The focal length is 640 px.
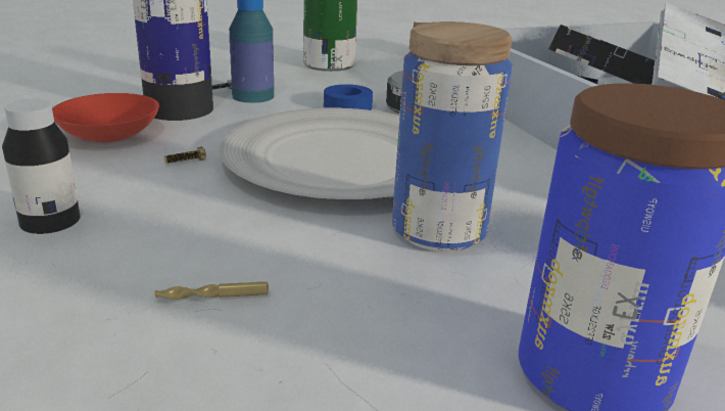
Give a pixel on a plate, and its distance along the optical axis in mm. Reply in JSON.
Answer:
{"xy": [318, 152], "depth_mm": 611}

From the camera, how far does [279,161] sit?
589mm

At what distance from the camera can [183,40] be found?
0.65 meters

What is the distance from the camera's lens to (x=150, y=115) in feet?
2.03

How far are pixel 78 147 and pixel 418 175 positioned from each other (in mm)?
356

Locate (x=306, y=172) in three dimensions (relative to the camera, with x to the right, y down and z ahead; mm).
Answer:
(-50, -30, 569)

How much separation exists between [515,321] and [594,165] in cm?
14.9

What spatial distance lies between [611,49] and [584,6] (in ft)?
2.71

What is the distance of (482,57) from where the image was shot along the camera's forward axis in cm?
40.0

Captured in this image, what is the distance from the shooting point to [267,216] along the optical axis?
50.1 centimetres

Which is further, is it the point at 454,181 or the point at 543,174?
the point at 543,174

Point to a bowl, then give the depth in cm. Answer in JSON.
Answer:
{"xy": [105, 113], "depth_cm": 66.8}

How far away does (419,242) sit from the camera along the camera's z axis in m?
0.46

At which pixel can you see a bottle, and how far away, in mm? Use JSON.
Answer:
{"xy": [251, 51], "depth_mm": 722}

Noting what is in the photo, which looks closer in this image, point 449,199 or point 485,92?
point 485,92

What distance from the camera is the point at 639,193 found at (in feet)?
0.87

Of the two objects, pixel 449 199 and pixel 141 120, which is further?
pixel 141 120

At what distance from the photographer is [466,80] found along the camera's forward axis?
40.2 cm

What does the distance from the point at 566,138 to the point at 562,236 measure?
0.148ft

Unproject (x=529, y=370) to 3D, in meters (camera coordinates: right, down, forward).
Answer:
(0.087, 0.086, 0.339)
